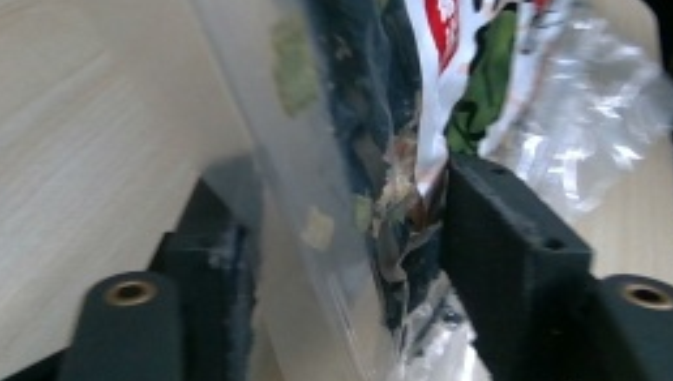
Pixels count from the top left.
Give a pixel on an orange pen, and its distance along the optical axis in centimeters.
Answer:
No orange pen in view, so I can't say.
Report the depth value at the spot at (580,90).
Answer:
29 centimetres, roughly.
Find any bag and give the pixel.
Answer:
(429,9)
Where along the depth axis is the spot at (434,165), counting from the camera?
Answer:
10 centimetres.
